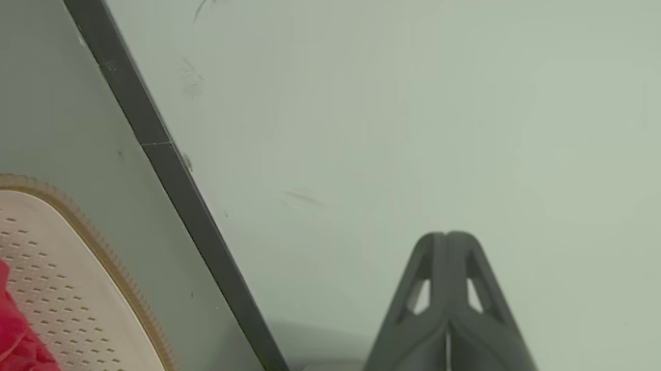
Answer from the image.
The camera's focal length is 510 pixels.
From the viewpoint of this photo, the spot at (368, 102) is 575 mm away.
The depth at the spot at (203, 261) is 810 mm.
The estimated depth of the spot at (7, 315) from the camera is 399 mm.
In terms of distance to the camera, between the spot at (412, 63) and the spot at (87, 197) the larger belongs to the spot at (87, 197).
The spot at (203, 261) and the spot at (597, 18) are 630 mm apart.
Of the spot at (128, 96) and the spot at (597, 18), the camera is farther from the spot at (128, 96).
